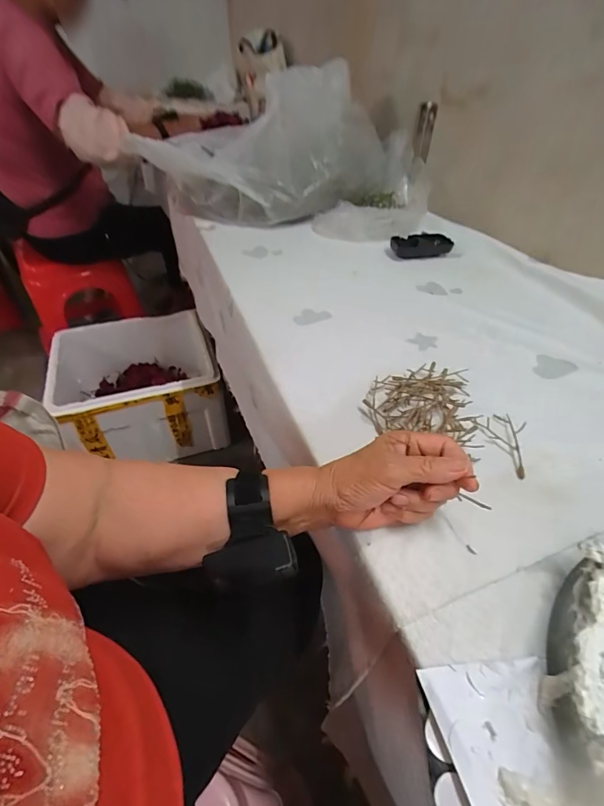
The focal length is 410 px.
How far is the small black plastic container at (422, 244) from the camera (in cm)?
72.8
